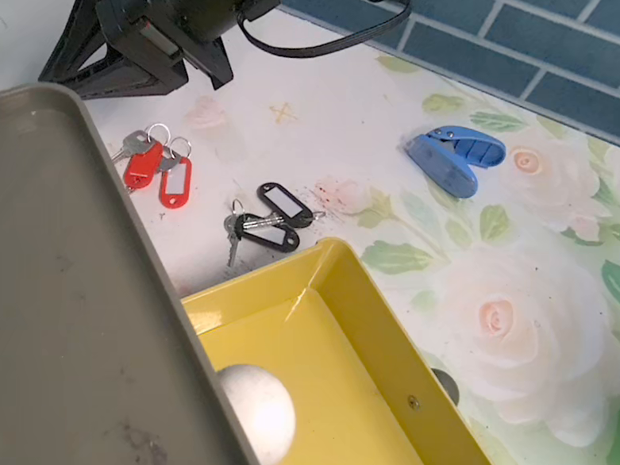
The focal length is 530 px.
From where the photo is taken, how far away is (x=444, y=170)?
1.499 feet

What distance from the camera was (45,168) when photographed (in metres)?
0.136

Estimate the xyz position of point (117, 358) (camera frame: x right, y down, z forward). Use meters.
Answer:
(-0.045, 0.027, 0.115)

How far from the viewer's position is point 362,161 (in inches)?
18.08

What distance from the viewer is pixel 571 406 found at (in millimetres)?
392

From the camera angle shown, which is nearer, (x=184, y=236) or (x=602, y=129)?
(x=184, y=236)

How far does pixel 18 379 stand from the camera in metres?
0.107

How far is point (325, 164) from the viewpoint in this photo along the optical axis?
1.470 ft

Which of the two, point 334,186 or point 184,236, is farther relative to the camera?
point 334,186

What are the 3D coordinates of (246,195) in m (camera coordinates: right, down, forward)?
(-0.052, -0.025, 0.414)

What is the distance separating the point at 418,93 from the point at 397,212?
129mm

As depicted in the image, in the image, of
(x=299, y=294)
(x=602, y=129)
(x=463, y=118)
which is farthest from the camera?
(x=602, y=129)

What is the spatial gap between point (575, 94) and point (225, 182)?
35.3 cm

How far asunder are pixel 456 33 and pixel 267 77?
19.7 centimetres

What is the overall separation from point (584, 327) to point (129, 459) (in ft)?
1.292

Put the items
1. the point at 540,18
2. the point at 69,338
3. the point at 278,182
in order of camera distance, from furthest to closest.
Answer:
1. the point at 540,18
2. the point at 278,182
3. the point at 69,338

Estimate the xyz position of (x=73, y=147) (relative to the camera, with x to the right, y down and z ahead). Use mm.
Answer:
(-67, -23, 141)

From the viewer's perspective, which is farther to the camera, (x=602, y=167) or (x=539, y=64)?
(x=539, y=64)

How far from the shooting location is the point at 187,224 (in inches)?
15.21

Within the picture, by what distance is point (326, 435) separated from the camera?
332mm

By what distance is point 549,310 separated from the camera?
428 mm

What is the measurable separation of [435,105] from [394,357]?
254 mm

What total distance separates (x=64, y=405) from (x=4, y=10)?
1.550ft
